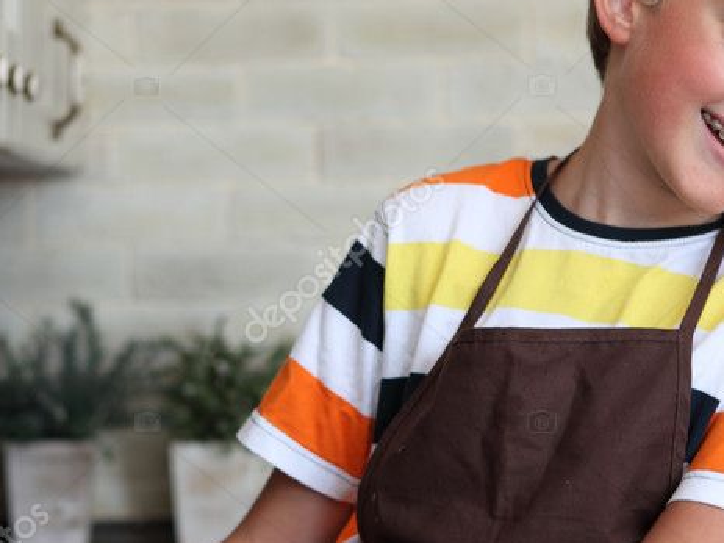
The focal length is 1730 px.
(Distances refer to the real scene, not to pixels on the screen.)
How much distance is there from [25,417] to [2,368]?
14 centimetres

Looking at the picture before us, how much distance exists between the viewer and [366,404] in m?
1.20

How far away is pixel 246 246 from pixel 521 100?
418mm

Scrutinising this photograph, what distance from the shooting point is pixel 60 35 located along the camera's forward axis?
202 cm

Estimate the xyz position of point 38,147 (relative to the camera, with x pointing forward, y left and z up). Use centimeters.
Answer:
(192, 36, 14)

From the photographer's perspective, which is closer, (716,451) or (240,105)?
(716,451)

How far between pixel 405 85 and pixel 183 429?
550 millimetres

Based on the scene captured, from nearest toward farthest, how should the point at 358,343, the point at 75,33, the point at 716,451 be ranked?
the point at 716,451 → the point at 358,343 → the point at 75,33

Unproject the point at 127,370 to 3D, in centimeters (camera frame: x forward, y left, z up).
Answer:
(232, 32, -13)

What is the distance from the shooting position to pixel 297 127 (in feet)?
7.69

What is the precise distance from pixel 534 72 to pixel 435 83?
0.13 meters

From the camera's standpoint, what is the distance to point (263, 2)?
233 centimetres

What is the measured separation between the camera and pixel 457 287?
3.88ft

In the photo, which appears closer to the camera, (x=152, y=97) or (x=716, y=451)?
(x=716, y=451)

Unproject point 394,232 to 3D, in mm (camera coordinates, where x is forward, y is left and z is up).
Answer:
(1220, -23, 27)

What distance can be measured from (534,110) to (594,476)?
1.32 meters

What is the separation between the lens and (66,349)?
2.28 meters

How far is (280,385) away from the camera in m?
1.22

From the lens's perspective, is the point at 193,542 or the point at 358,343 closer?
the point at 358,343

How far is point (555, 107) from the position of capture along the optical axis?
234 centimetres

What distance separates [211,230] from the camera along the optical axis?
236 cm

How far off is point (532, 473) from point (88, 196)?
137 centimetres

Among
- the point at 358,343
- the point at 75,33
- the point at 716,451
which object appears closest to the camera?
the point at 716,451
